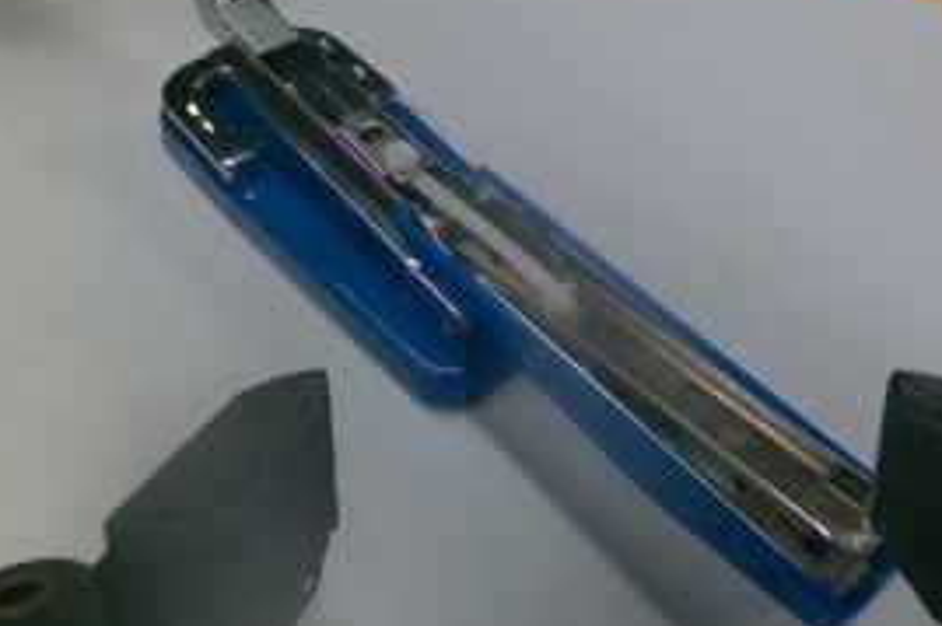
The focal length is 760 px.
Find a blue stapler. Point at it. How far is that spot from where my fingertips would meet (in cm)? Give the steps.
Where the fingertips would meet: at (594, 410), depth ≈ 11.2 cm
Blue stapler: at (471, 292), depth ≈ 15.2 cm
Forward = object depth - fingertip depth = 15.2 - 11.2 = 4.0 cm
Right of the fingertips ≈ -2.1 cm
Down from the fingertips ≈ -2.1 cm
Total distance = √(forward² + right² + down²) = √(4.0² + (-2.1)² + (-2.1)²) = 5.0 cm
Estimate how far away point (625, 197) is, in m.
0.211
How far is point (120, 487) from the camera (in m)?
0.155
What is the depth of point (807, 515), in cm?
11.7
